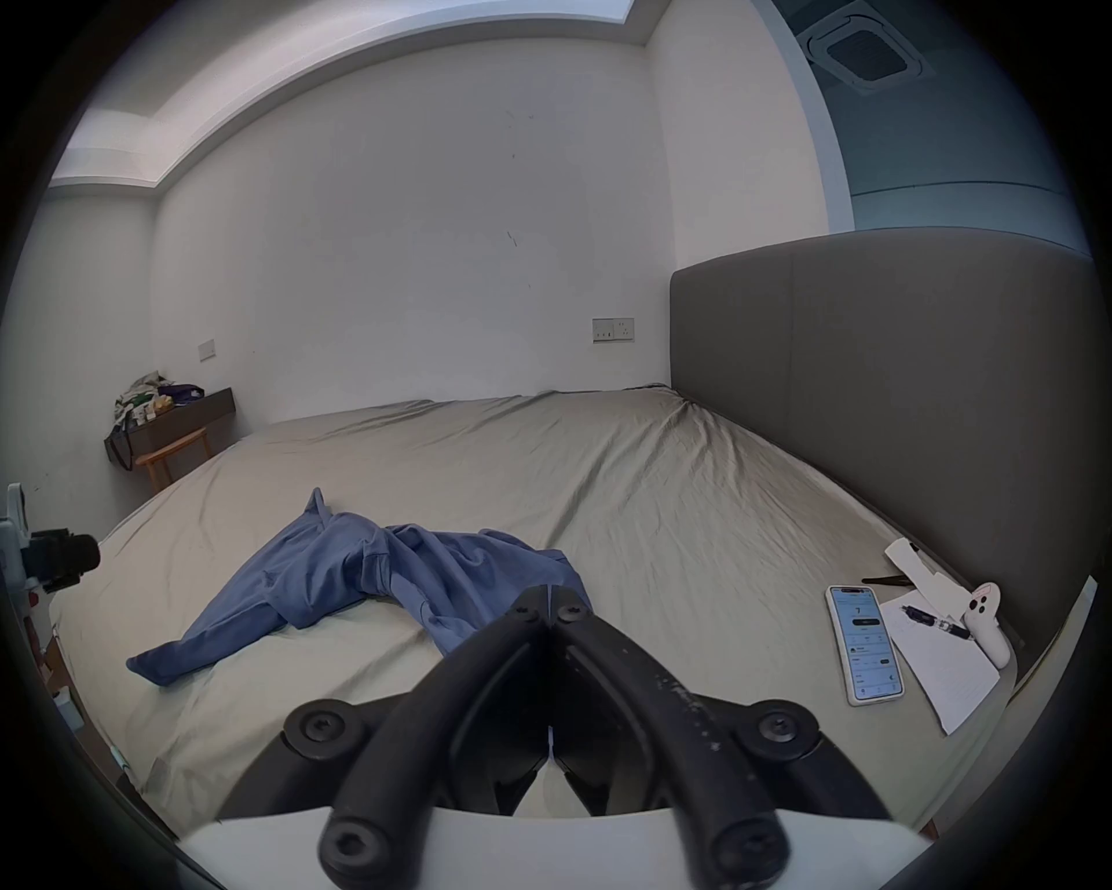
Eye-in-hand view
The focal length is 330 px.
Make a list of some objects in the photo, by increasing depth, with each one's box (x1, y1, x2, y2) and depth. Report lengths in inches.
blue garment: [126, 488, 590, 686]; 12.7 in
white wall socket: [592, 318, 634, 342]; 51.0 in

